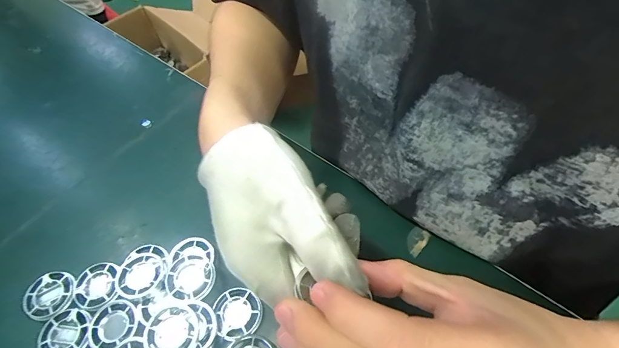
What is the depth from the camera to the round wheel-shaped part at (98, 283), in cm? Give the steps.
Edges: (95, 264), (95, 309)
Real span across the line of sight ≈ 3.8 cm
Apparent span = 309 − 264 = 45 px
Focal length ≈ 370 px
Depth = focal length × real span / apparent span = 370 × 3.8 / 45 = 31.2 cm
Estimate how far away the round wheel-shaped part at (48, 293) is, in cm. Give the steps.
Edges: (23, 296), (73, 296)
Real span across the line of sight ≈ 4.1 cm
Apparent span = 73 − 23 = 50 px
Depth = focal length × real span / apparent span = 370 × 4.1 / 50 = 30.3 cm
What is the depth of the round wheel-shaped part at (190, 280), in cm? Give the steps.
Edges: (166, 279), (215, 279)
Real span across the line of sight ≈ 3.9 cm
Apparent span = 215 − 166 = 49 px
Depth = focal length × real span / apparent span = 370 × 3.9 / 49 = 29.4 cm
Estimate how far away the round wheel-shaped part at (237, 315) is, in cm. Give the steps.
Edges: (233, 287), (233, 342)
Real span across the line of sight ≈ 4.2 cm
Apparent span = 342 − 287 = 55 px
Depth = focal length × real span / apparent span = 370 × 4.2 / 55 = 28.3 cm
